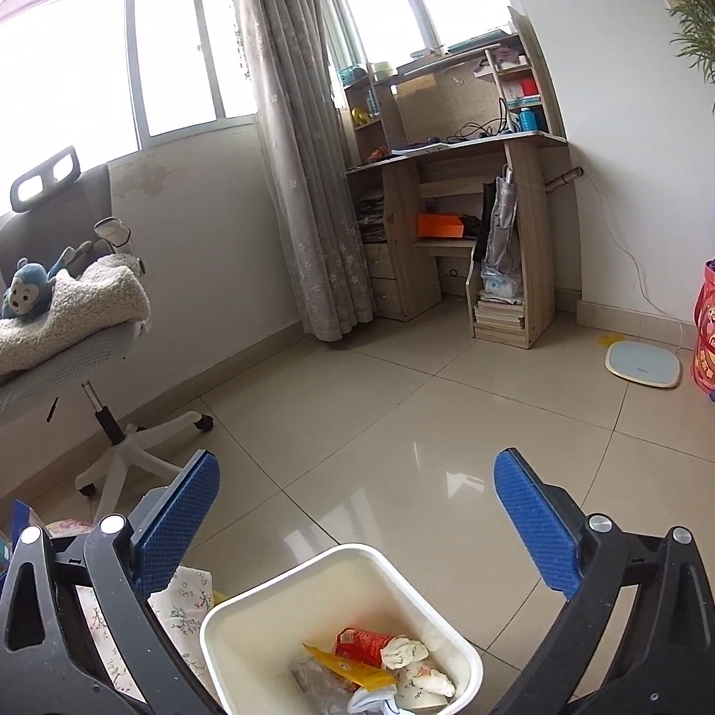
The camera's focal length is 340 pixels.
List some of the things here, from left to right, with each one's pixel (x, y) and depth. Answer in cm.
- gray curtain: [301, 130]; 106.0 cm
- red snack wrapper: [364, 647]; 34.3 cm
- wooden desk: [403, 272]; 145.2 cm
- orange box: [442, 225]; 134.1 cm

